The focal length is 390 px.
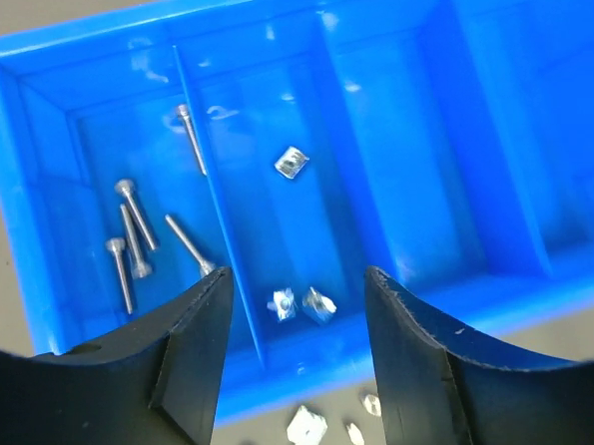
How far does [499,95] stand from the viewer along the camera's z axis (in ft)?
0.921

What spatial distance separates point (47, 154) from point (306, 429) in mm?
227

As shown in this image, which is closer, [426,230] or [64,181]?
[64,181]

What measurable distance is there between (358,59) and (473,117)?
3.48 inches

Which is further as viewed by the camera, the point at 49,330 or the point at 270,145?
the point at 270,145

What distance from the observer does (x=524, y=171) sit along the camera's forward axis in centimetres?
27.7

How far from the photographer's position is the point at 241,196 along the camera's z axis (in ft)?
0.862

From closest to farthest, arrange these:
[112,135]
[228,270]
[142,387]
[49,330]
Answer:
[142,387]
[228,270]
[49,330]
[112,135]

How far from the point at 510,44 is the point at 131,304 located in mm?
319

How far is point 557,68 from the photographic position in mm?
263

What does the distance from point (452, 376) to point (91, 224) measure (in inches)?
9.29

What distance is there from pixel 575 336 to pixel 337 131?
22.6cm

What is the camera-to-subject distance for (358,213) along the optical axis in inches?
10.04

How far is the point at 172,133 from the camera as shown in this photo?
262 mm

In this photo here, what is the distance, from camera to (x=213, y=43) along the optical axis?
0.721 feet

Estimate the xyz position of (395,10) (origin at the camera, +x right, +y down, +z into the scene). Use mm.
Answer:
(61, -131, 240)

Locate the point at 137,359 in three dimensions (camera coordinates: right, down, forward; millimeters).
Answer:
(-27, 23, 64)

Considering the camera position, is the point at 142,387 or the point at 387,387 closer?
the point at 142,387

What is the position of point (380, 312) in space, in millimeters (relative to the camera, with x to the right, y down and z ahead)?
(25, 27, 117)

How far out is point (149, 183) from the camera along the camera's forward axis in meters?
0.258

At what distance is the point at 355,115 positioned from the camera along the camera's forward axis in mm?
272

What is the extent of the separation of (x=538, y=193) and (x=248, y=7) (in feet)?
0.757

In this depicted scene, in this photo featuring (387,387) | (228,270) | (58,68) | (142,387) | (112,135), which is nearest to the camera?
(142,387)
